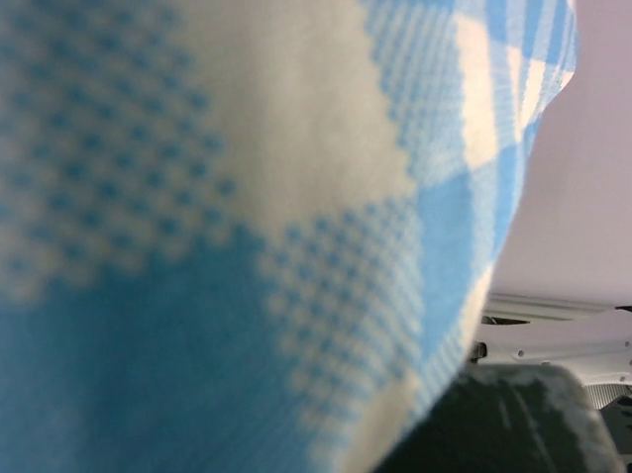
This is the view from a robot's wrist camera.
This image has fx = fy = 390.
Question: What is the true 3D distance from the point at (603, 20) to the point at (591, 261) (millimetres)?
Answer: 286 millimetres

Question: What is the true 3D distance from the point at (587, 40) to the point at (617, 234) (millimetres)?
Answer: 234 millimetres

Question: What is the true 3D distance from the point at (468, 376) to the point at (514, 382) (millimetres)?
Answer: 4 millimetres

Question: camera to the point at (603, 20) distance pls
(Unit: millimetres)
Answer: 390 millimetres

